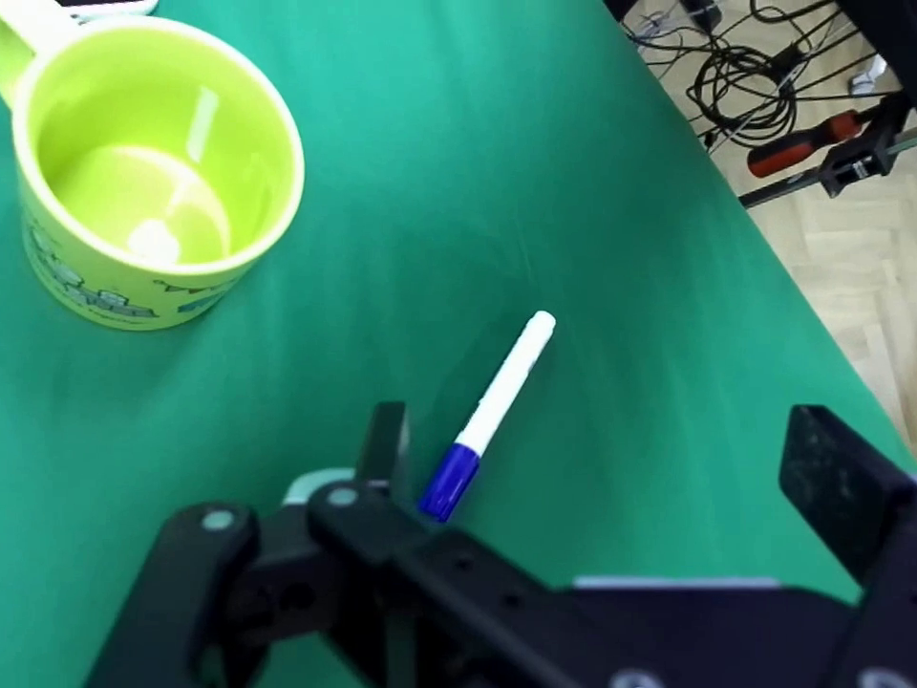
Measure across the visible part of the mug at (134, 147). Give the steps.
Actual size ~ 8.4 cm
Opposite edges: (19, 176), (287, 110)
Apparent size = sqrt((287 - 19)**2 + (176 - 110)**2) = 276 px
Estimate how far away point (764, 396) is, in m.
0.501
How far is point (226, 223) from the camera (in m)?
0.310
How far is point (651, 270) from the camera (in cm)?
46.2
